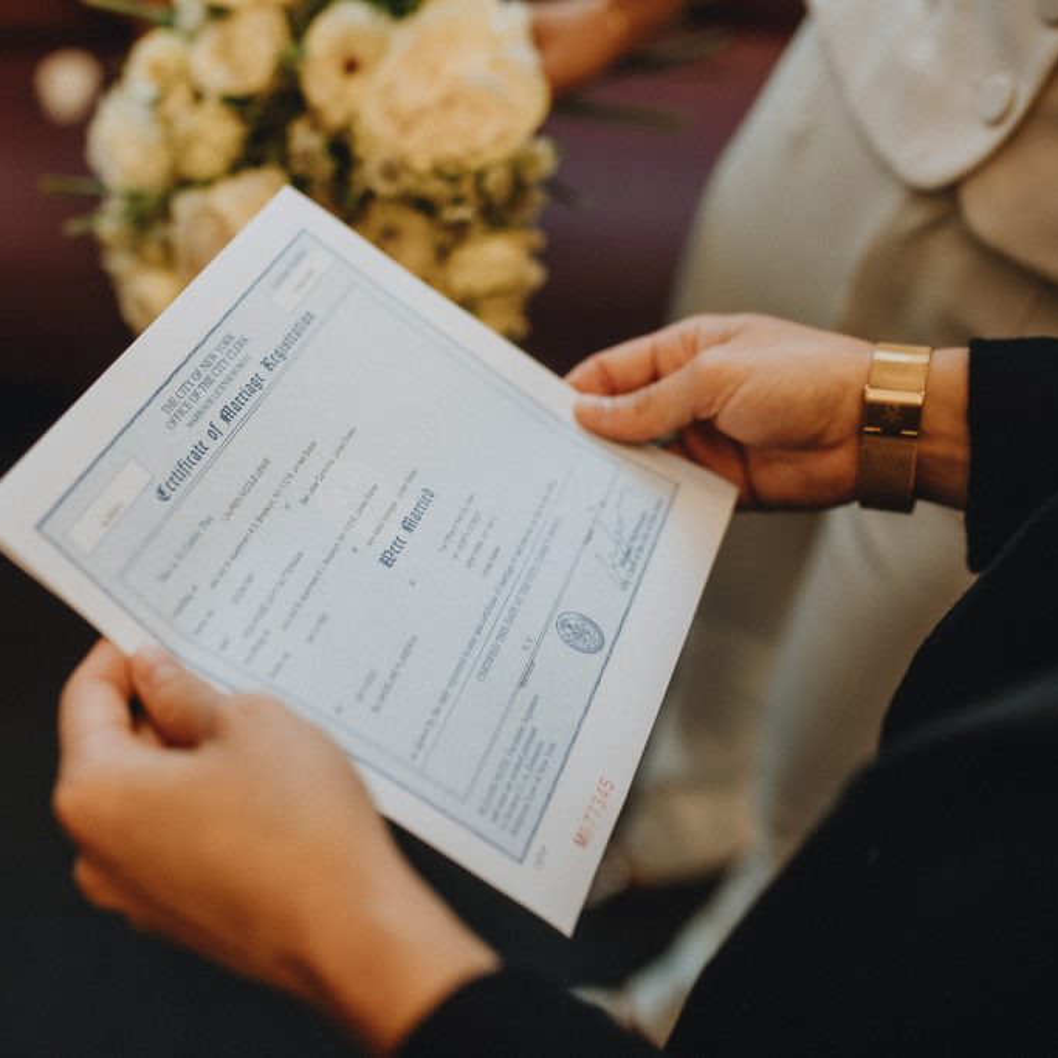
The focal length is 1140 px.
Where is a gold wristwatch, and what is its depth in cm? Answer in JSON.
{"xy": [893, 425], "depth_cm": 50.1}
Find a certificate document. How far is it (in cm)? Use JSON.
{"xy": [383, 546], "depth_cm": 43.9}
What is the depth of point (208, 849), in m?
0.362
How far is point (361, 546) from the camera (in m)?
0.435
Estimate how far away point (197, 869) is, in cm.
36.4
